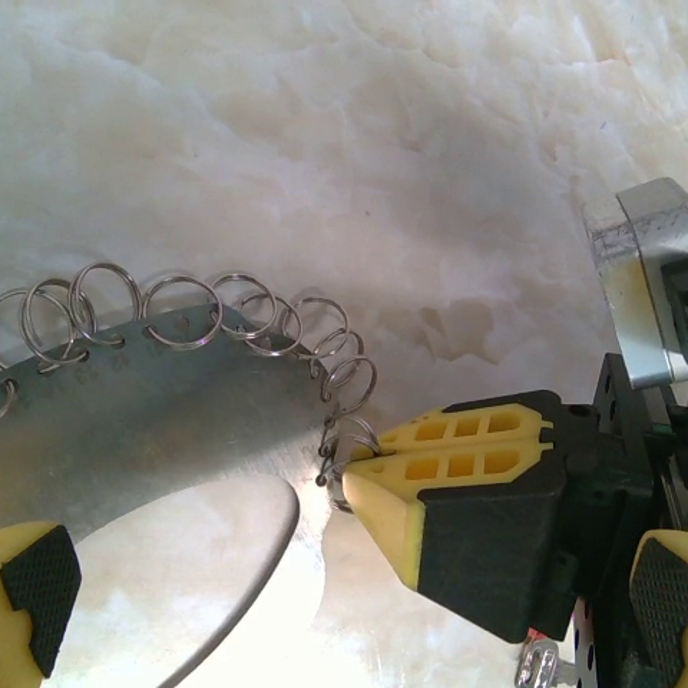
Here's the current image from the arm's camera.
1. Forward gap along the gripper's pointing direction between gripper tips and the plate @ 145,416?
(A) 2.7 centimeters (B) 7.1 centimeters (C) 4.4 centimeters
B
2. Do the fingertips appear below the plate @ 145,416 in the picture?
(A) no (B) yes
B
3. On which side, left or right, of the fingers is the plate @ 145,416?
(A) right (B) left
B
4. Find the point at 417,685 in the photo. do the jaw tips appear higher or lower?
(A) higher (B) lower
A
